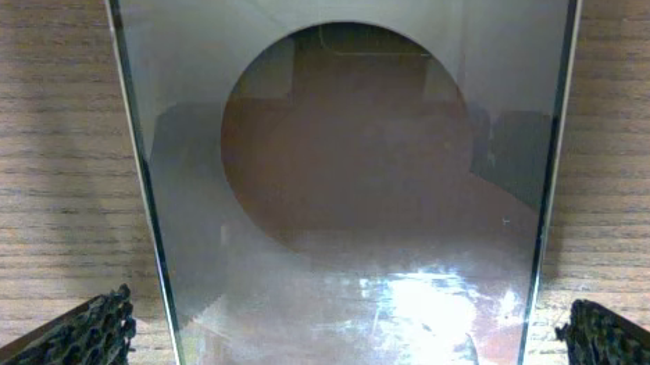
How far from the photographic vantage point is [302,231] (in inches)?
3.87

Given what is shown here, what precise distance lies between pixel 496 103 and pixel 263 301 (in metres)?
0.067

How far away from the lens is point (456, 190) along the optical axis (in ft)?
0.308

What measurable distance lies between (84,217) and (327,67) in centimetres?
6.1

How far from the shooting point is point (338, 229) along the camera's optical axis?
0.321 ft

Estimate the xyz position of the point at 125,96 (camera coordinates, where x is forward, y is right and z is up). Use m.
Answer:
(0.089, -0.038, 0.017)

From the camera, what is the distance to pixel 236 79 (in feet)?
0.286

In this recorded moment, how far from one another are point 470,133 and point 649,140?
3.8 cm

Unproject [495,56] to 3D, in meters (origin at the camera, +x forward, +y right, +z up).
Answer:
(0.083, 0.033, 0.024)

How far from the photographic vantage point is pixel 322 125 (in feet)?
0.295

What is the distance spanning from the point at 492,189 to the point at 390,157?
0.023m

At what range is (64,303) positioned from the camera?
0.108 metres

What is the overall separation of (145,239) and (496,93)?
3.15 inches

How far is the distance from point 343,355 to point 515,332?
42 mm

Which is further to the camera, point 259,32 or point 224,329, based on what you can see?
point 224,329

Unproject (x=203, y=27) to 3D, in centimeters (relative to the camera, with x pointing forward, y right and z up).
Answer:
(8.4, -2.2, 2.9)

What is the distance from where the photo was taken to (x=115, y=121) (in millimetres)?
91

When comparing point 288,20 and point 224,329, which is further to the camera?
point 224,329

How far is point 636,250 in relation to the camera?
98 millimetres

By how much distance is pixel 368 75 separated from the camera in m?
0.086

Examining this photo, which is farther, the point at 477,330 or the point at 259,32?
the point at 477,330
